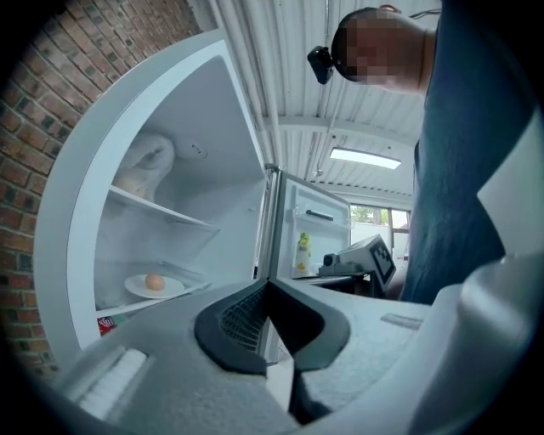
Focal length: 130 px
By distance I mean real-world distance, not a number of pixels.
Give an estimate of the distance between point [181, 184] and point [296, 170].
280.6 cm
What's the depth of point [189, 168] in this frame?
42.5 cm
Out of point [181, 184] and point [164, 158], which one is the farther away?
point [181, 184]
